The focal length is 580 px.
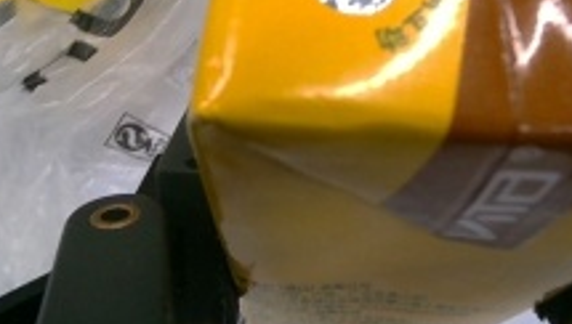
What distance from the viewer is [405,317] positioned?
9.2 centimetres

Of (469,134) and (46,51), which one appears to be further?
(46,51)

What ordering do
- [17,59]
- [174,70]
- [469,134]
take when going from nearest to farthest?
1. [469,134]
2. [17,59]
3. [174,70]

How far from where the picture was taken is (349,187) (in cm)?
5.3

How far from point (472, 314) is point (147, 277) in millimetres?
50

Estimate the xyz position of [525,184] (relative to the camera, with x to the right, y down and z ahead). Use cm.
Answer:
(2.1, 0.2, 5.0)

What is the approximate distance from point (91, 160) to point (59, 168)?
1.1 cm

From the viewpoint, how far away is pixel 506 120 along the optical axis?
0.044m

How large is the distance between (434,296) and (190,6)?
160mm

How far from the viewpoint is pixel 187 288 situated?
0.283 feet

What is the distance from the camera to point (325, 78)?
45mm

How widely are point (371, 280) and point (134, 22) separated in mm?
144

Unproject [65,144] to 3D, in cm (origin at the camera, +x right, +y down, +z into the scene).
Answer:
(-7.4, -0.6, 19.9)

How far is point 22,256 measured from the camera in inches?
7.62

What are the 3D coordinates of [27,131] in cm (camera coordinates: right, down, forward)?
(-8.0, -1.0, 18.3)

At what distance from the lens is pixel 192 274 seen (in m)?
0.086

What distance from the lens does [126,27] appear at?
19.0cm

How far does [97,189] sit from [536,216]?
17.4cm

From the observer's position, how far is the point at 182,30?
0.695 ft

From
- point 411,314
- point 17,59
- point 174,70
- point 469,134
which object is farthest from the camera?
point 174,70

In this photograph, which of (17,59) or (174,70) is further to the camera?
(174,70)

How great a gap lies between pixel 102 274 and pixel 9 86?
0.127 meters

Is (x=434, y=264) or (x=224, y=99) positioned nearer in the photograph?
(x=224, y=99)
